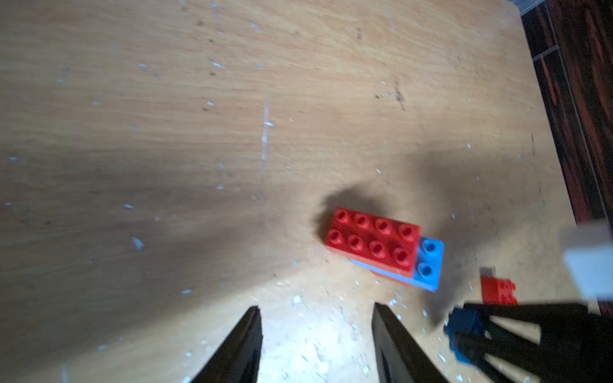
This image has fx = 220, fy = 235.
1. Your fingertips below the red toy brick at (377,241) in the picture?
yes
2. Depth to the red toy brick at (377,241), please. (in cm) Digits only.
15.4
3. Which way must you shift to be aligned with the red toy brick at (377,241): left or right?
right
